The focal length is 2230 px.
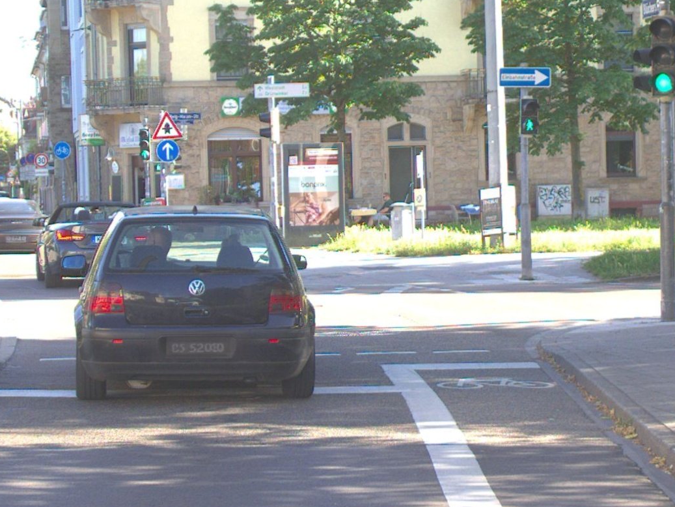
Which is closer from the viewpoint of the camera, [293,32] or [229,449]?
[229,449]

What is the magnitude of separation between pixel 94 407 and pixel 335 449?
2898 mm

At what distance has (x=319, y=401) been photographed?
51.1 ft

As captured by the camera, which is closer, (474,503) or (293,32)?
(474,503)

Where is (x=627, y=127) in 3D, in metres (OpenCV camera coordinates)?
(9.77, -4.22, 75.33)

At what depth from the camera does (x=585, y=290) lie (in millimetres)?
29022

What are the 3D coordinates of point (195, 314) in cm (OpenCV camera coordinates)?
(-95, 41, 1488)

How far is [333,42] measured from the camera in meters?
60.5

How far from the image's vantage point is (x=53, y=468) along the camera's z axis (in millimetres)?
12143

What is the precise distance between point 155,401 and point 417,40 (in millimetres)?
45240

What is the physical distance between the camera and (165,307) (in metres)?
14.9

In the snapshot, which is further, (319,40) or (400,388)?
(319,40)

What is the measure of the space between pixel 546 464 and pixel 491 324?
11.1m

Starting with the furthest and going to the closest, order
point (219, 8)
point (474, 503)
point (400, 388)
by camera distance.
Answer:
point (219, 8)
point (400, 388)
point (474, 503)

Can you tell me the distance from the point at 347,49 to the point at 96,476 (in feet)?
170

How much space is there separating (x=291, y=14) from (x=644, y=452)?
47.7 m

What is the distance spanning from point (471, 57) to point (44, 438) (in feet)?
203

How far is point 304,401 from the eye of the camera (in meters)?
15.6

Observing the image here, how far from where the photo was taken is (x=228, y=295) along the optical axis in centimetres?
1497

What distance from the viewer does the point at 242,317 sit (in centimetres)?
1495

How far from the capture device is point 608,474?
473 inches

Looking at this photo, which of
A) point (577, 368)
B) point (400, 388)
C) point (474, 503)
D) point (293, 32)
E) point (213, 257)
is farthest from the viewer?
point (293, 32)

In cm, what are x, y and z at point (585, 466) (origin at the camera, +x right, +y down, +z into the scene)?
(135, 115, 1219)
